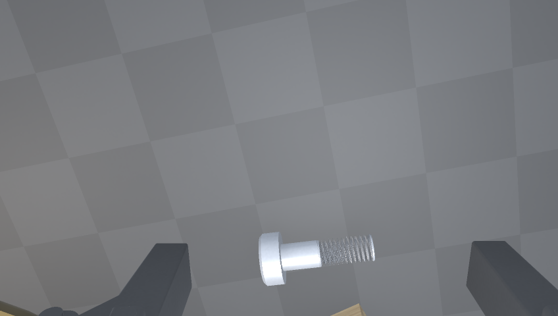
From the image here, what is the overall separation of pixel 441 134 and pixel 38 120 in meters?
0.12

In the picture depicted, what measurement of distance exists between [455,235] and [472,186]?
0.02 meters

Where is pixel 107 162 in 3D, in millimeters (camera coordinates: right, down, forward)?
(-51, 1, 132)

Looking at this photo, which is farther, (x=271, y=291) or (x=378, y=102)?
(x=271, y=291)

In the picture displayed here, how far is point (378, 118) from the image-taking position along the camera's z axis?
12.5cm

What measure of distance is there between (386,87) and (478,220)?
0.165 ft

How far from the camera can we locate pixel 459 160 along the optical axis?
0.419ft

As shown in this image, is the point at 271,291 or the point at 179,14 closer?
the point at 179,14

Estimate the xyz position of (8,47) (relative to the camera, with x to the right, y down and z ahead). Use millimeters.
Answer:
(-74, -30, 122)

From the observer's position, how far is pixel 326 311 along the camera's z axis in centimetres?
14.7

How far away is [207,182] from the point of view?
13.3 cm

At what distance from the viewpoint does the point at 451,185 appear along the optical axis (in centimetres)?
13.0

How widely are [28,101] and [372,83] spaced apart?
0.318 feet

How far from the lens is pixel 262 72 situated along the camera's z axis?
12.2 centimetres

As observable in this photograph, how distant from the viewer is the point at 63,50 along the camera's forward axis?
0.12m

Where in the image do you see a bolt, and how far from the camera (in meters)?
(306,255), 0.127 meters

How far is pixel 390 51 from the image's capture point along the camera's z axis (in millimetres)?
118
